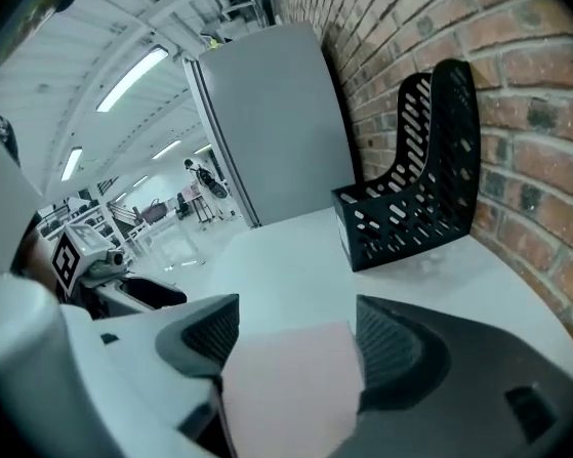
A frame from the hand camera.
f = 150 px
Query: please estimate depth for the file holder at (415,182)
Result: It's about 16.4 cm away.
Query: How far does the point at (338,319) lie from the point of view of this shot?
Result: 19.1 cm, roughly.
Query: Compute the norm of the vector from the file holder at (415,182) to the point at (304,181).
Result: Somewhere around 51.1 cm.
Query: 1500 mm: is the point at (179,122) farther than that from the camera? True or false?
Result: True.
